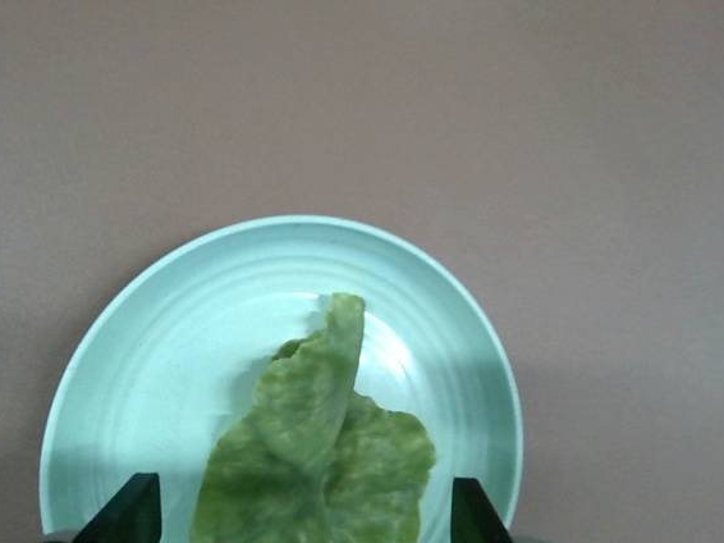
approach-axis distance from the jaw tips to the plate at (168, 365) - 43 mm
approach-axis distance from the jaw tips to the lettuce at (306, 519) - 45 mm
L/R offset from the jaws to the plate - 60 mm to the left
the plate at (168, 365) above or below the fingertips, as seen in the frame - above
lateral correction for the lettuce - 3 mm to the left
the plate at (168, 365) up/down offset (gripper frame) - 37 mm up
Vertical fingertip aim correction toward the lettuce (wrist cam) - down
